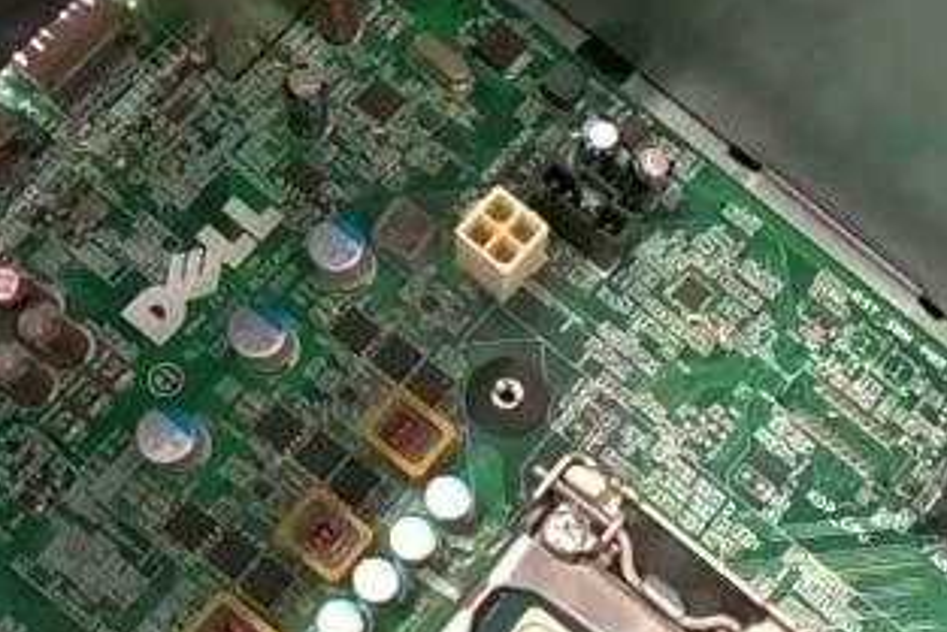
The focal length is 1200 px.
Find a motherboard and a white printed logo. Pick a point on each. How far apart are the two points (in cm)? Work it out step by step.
Motherboard: at (322, 421), depth ~ 17.4 cm
White printed logo: at (158, 309), depth ~ 17.4 cm
Gap in the image plane ~ 2.9 cm
Depth gap = 17.4 - 17.4 = 0.0 cm
Total distance = sqrt(gap in the image plane**2 + depth gap**2) = sqrt(2.9**2 + 0.0**2) = 2.9 cm
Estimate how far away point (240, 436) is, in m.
0.172
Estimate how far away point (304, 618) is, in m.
0.167
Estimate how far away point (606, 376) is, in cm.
18.1
